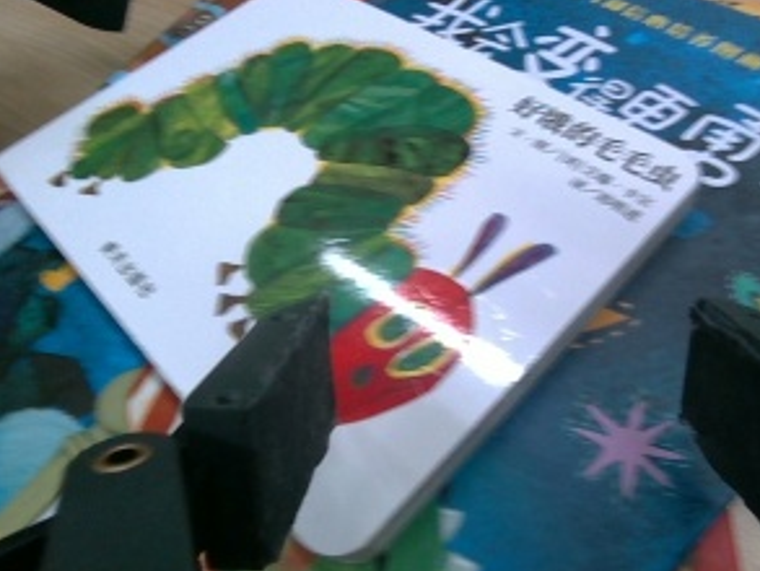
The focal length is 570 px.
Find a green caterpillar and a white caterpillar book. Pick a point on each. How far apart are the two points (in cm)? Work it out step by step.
Green caterpillar: pixel (377, 115), depth ≈ 16.7 cm
White caterpillar book: pixel (320, 154), depth ≈ 16.1 cm
Gap in the image plane ≈ 2.0 cm
Depth gap = 16.7 − 16.1 = 0.6 cm
Total distance = √(gap in the image plane² + depth gap²) = √(2.0² + 0.6²) = 2.1 cm
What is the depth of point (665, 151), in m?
0.146
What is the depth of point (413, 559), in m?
0.111
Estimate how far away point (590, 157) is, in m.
0.147
